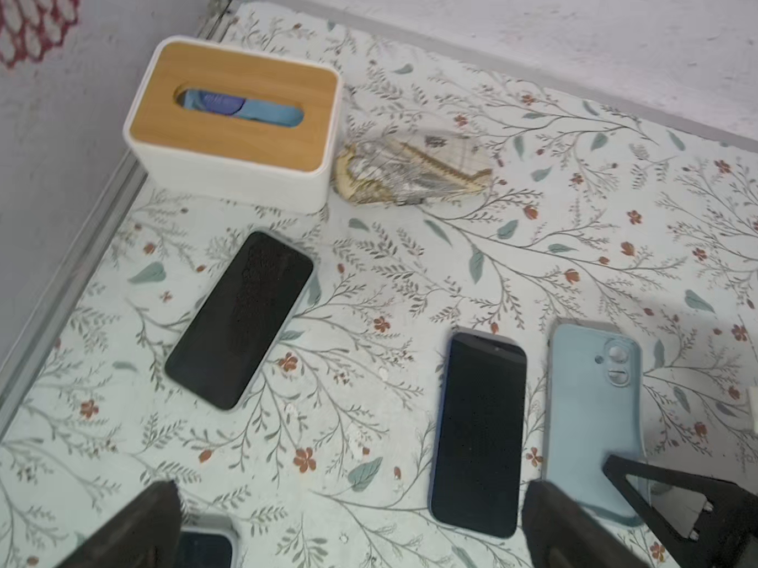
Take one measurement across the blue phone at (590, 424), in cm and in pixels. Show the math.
Physical size ~ 8.7 cm
Edge pixels: (546, 423), (640, 426)
Apparent size = sqrt((640 - 546)**2 + (426 - 423)**2) = 94 px
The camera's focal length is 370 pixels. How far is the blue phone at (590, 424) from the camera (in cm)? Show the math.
Distance = focal length * physical size / apparent size = 370 * 8.7 / 94 = 34.2 cm
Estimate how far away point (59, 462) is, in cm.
28.8
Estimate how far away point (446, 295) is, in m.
0.36
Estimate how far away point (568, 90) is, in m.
0.46
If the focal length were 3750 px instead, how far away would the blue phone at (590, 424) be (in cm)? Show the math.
Distance = focal length * physical size / apparent size = 3750 * 8.7 / 94 = 347.1 cm
